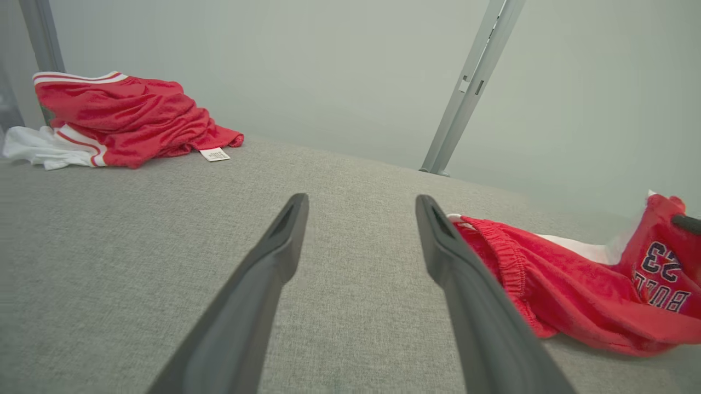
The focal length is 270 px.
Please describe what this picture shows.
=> The picture shows two open gripper jaws above a grey surface, with crumpled red and white fabric items at the left and right and a pale panelled wall behind them.
Which sits in front relative to the camera, pixel (420, 21) or the garment @ (553, 284)? Tell me briefly.
=> The garment @ (553, 284), by the look of it.
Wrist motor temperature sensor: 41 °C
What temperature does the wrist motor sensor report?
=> The wrist motor sensor reports a temperature of 41 °C.
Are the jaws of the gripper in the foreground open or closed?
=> The jaws of the gripper are open.
i need the depth for pixel (199, 267)
Tell me briefly.
=> Close to 8.1 in.
